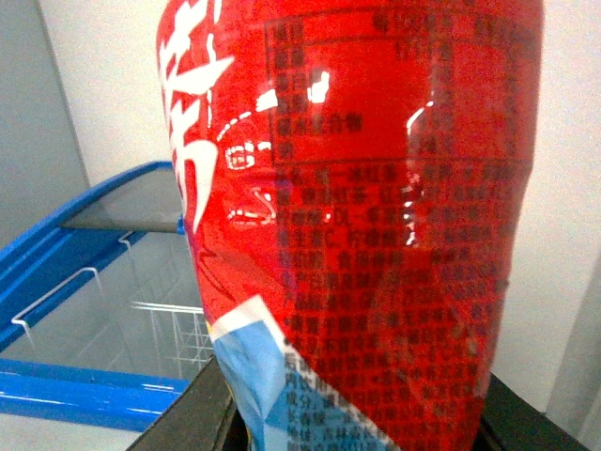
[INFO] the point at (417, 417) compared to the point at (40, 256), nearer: The point at (417, 417).
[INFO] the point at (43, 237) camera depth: 60.0 centimetres.
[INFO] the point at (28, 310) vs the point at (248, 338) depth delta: 46.5 centimetres.
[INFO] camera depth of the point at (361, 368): 6.0 centimetres.
